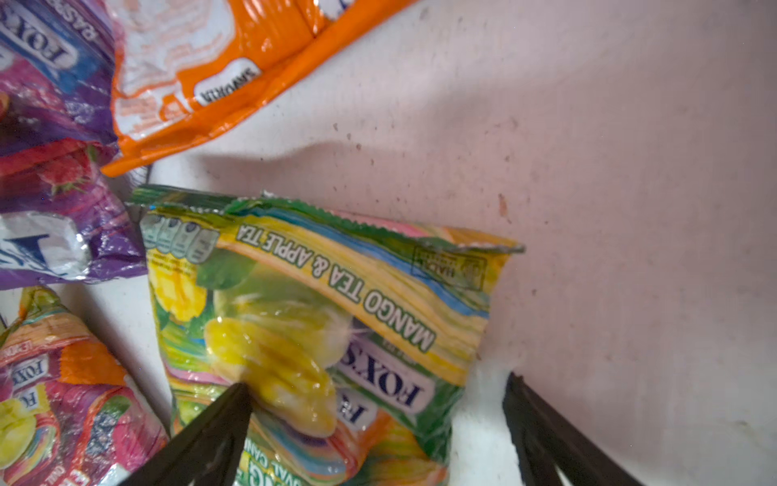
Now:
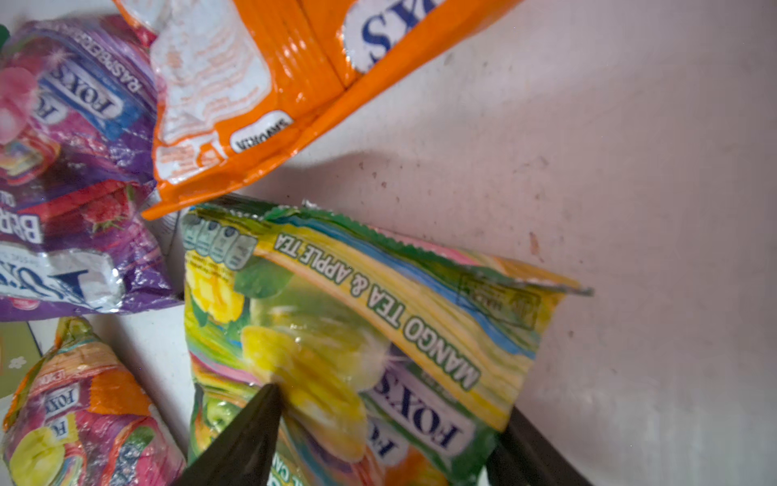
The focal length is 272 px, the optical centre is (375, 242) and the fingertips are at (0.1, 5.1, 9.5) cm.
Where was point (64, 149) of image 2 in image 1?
[13, 101]
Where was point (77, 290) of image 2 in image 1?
[37, 255]
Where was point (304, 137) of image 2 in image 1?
[272, 88]
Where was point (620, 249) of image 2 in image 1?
[582, 209]
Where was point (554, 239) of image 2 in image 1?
[521, 201]
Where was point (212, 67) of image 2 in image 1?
[171, 10]
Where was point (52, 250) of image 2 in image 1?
[7, 211]
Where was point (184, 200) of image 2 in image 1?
[146, 154]
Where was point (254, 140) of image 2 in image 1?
[220, 91]
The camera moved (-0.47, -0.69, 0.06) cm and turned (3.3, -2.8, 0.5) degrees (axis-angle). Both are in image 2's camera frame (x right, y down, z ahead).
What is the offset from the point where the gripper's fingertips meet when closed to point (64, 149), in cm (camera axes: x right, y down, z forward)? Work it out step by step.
In image 1: (13, 101)
Lens distortion: small, but non-square pixels can throw off triangulation
Depth ≈ 11.0 cm
Right of the camera ≈ -12.6 cm
Down from the camera ≈ -3.5 cm
Offset = (right, down, depth) − fingertips = (-12.6, -3.5, 11.0) − (0.1, 5.1, 9.5) = (-12.7, -8.6, 1.5) cm
Between the fingers? no
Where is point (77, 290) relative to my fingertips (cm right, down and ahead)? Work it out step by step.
In image 1: (37, 255)
Lens distortion: small, but non-square pixels can throw off triangulation
Depth ≈ 12.5 cm
Right of the camera = (x − centre x) × depth ÷ focal length = (77 − 375) × 12.5 ÷ 272 = -13.7 cm
Down from the camera = (y − centre y) × depth ÷ focal length = (290 − 242) × 12.5 ÷ 272 = 2.2 cm
Offset = (right, down, depth) − fingertips = (-13.7, 2.2, 12.5) − (0.1, 5.1, 9.5) = (-13.8, -2.9, 3.0) cm
Between the fingers? no
